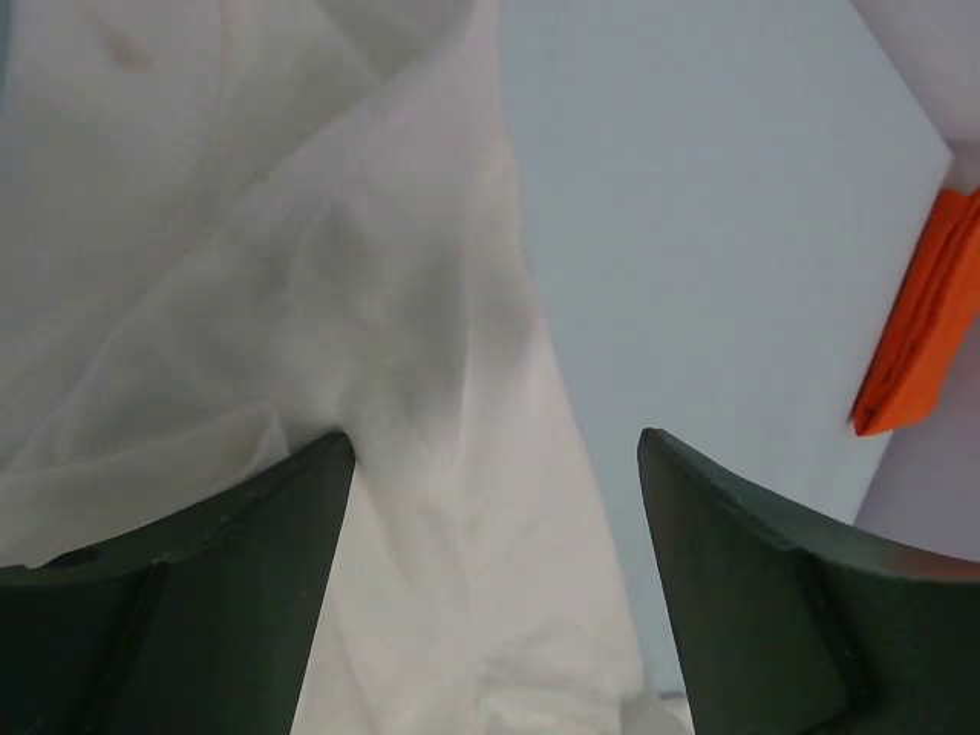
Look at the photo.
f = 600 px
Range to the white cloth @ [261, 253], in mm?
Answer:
114 mm
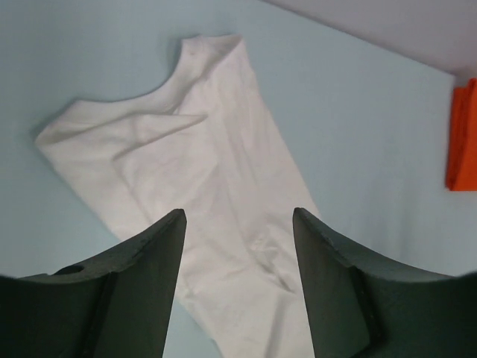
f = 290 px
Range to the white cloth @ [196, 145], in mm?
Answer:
324 mm
